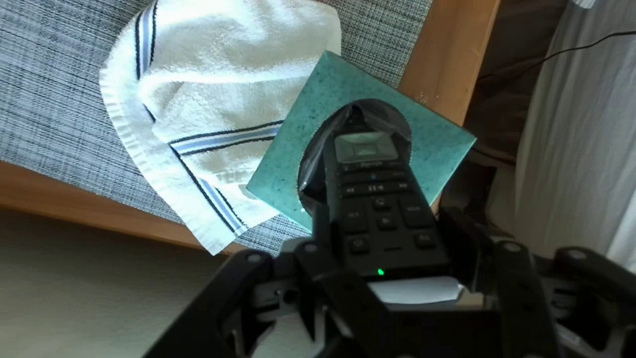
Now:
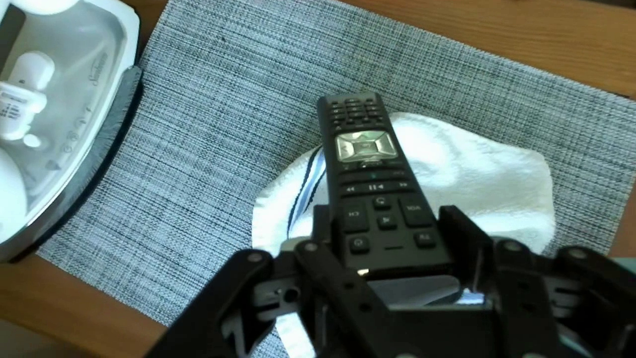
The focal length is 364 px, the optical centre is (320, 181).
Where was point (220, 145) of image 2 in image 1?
[60, 10]
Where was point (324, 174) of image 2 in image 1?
[157, 34]
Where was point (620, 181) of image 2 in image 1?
[409, 32]
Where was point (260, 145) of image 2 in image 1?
[100, 8]
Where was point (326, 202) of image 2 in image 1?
[163, 60]
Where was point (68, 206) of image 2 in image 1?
out of view
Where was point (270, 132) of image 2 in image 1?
out of view
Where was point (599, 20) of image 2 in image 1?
out of view
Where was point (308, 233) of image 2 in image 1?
[151, 89]
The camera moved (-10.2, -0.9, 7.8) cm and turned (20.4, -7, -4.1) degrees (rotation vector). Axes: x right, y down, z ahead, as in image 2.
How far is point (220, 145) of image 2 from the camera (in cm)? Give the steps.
Match in image 1: (60, 10)
Lens distortion: small
Corrected for the turn = (60, 10) rotated by (-20.4, 7, 4.1) degrees = (149, 144)
Parallax in x = 149 - 220 = -71 px
Pixels from centre = 149 - 320 = -171 px
Depth = (focal length * move right - pixels from centre * move ahead) / parallax = (364 * (-10.2) - (-171) * 7.8) / (-71) = (-3712.8 - (-1333.8)) / (-71) = -2379 / (-71) = 33.5 cm
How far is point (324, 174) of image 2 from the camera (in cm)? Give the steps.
Match in image 1: (157, 34)
Lens distortion: small
Corrected for the turn = (157, 34) rotated by (-20.4, 7, 4.1) degrees = (223, 166)
Parallax in x = 223 - 324 = -101 px
Pixels from centre = 223 - 320 = -97 px
Depth = (focal length * move right - pixels from centre * move ahead) / parallax = (364 * (-10.2) - (-97) * 7.8) / (-101) = (-3712.8 - (-756.6)) / (-101) = -2956.2 / (-101) = 29.3 cm
